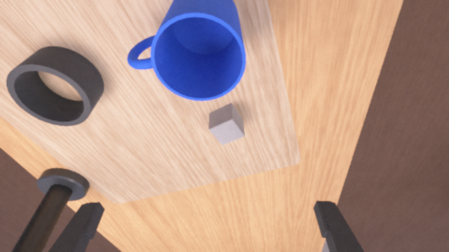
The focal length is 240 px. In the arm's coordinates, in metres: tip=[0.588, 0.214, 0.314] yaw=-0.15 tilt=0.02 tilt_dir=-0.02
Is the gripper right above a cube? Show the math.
Cube: at (226, 124)
Spot straight below the gripper: (214, 35)
Offset right in the image: about 0.013 m
Offset up in the image: about -0.112 m
Image right, in the arm's axes = (cos(yaw), sin(yaw)) = (cos(-0.15), sin(-0.15)) = (0.989, -0.149)
Image up, in the arm's axes = (-sin(yaw), cos(yaw)) = (0.149, 0.989)
Move = offset right * image right + offset up * image up = 0.013 * (0.989, -0.149) + (-0.112) * (0.149, 0.989) = (-0.004, -0.113) m
Goal = tip + move = (0.588, 0.214) + (-0.004, -0.113) = (0.584, 0.101) m
Length of the move = sqrt((-0.004)^2 + (-0.113)^2) = 0.113 m
Lined up (within 0.02 m)? 0.113 >= 0.02, so no
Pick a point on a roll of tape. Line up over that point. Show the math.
Roll of tape: at (45, 98)
Spot straight below the gripper: (214, 35)
Offset right in the image: about -0.234 m
Offset up in the image: about -0.077 m
Image right, in the arm's axes = (cos(yaw), sin(yaw)) = (cos(-0.15), sin(-0.15)) = (0.989, -0.149)
Image up, in the arm's axes = (-sin(yaw), cos(yaw)) = (0.149, 0.989)
Move = offset right * image right + offset up * image up = -0.234 * (0.989, -0.149) + (-0.077) * (0.149, 0.989) = (-0.243, -0.041) m
Goal = tip + move = (0.588, 0.214) + (-0.243, -0.041) = (0.345, 0.173) m
Length of the move = sqrt((-0.243)^2 + (-0.041)^2) = 0.246 m
Lined up to begin with (within 0.02 m)? 0.246 >= 0.02, so no
